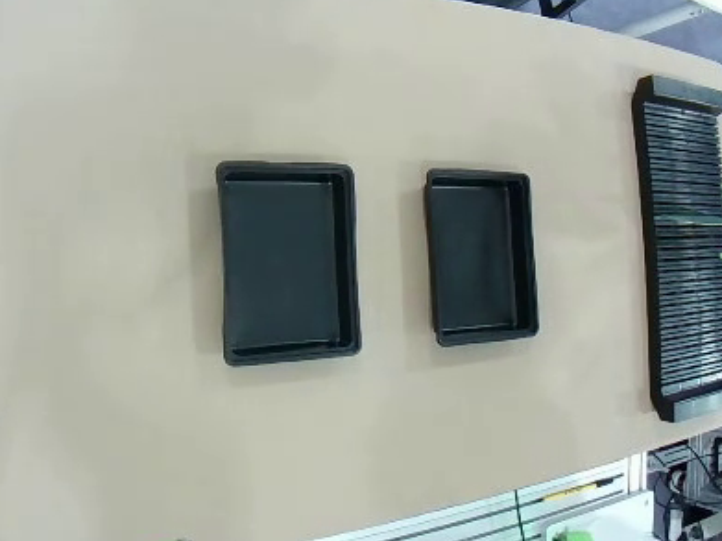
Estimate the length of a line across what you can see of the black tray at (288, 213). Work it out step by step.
True size ≈ 12.8 cm
Edges: (224, 264), (353, 259)
Size in the image = √((353 − 224)² + (264 − 259)²) = 129 px
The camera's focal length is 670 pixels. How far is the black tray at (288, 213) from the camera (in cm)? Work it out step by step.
Distance from the camera = focal length × true size / size in the image = 670 × 12.8 / 129 = 66.5 cm
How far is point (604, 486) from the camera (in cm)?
104.6
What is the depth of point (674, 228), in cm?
86.4
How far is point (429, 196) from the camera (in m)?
0.693
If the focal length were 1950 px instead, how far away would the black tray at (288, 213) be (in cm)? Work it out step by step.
Distance from the camera = focal length × true size / size in the image = 1950 × 12.8 / 129 = 193.5 cm
